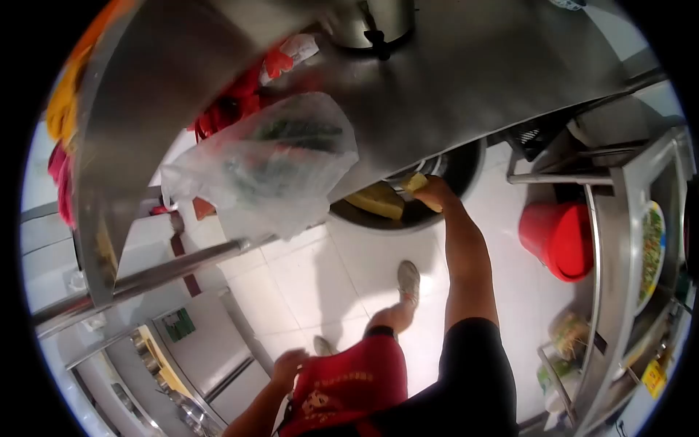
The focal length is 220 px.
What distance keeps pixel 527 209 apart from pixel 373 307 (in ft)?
3.16

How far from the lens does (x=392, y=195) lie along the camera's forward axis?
814 millimetres

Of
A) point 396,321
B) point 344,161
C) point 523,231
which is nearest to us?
point 344,161

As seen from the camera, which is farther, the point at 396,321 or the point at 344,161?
the point at 396,321

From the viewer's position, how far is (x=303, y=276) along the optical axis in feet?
4.11

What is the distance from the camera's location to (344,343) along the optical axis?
1273mm

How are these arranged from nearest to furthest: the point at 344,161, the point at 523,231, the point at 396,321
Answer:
1. the point at 344,161
2. the point at 396,321
3. the point at 523,231

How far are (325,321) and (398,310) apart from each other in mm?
717

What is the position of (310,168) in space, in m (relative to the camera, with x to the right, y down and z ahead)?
(-0.081, -0.097, 0.338)

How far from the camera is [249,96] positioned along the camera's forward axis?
1.416ft

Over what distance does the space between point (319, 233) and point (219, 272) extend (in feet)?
3.19

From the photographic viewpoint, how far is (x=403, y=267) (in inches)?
42.24

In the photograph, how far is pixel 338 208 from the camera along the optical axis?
0.88m

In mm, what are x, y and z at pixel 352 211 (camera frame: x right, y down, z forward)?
(-34, -73, 852)

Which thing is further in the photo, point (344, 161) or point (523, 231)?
point (523, 231)

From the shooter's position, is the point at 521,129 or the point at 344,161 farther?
the point at 521,129

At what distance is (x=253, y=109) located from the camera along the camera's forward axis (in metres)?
0.43

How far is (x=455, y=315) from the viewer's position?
0.29 metres

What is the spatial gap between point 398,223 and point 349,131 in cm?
46.6

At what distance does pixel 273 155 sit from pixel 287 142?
0.104 ft

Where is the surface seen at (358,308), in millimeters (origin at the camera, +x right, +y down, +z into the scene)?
(-20, 443, 1220)

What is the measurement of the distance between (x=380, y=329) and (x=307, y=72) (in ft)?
2.43

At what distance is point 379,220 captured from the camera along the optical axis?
82.6 centimetres
